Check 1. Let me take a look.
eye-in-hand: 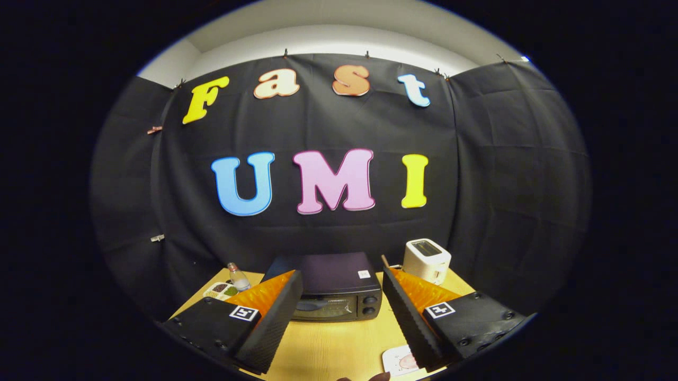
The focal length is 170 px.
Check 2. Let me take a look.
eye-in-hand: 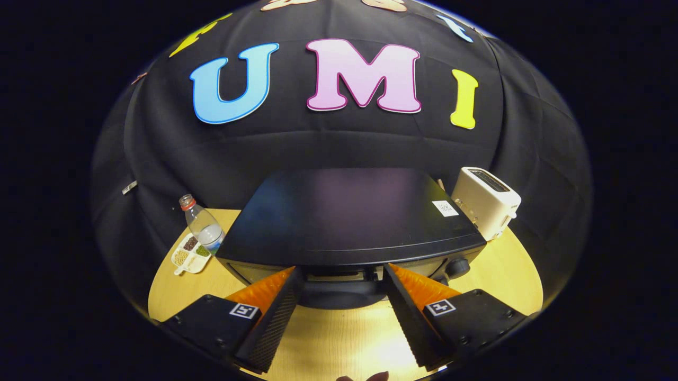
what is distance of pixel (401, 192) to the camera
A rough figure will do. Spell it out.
Two hundred fifty millimetres.

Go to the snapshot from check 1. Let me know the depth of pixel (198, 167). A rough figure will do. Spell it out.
Six hundred fifty-three millimetres.

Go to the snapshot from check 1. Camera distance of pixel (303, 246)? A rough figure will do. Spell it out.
Seven hundred eighty-one millimetres.

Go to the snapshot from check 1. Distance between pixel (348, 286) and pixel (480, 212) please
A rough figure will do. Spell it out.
Nine hundred nine millimetres.

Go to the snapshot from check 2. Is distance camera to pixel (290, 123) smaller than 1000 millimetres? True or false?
True.

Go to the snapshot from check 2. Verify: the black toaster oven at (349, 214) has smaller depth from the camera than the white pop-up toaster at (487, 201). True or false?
True.

